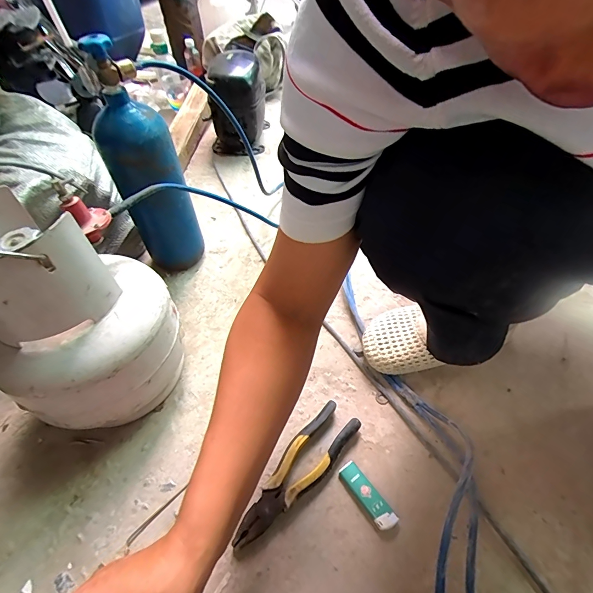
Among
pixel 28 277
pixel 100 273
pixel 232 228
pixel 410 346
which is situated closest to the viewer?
pixel 28 277

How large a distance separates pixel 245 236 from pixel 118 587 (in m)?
0.608

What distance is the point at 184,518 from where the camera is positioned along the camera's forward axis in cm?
26.4

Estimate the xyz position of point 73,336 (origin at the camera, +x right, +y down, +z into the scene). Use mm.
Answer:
(-233, 42, 364)

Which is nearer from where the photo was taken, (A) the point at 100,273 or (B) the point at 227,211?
(A) the point at 100,273

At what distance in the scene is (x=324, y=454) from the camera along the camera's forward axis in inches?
17.82

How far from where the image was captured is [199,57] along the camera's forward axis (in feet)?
4.115

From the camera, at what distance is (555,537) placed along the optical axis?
15.52 inches

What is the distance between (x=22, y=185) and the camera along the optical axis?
1.623ft

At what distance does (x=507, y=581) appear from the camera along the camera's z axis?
367mm

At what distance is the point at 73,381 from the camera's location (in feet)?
1.177

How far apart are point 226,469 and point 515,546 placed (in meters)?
0.348

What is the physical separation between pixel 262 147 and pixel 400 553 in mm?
941

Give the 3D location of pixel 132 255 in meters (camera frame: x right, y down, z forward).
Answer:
(-0.323, -0.081, 0.686)

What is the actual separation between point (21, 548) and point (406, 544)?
430 mm

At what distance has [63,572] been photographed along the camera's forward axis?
14.78 inches

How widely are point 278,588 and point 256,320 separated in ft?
0.952

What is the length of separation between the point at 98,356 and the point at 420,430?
40.9 cm

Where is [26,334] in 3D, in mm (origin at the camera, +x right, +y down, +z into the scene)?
(-265, 37, 344)

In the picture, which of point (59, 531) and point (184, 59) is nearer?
point (59, 531)

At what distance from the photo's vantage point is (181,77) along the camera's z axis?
111.9cm

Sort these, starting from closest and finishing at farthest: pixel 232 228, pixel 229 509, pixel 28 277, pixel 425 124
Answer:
pixel 425 124, pixel 229 509, pixel 28 277, pixel 232 228

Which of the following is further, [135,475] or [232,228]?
[232,228]
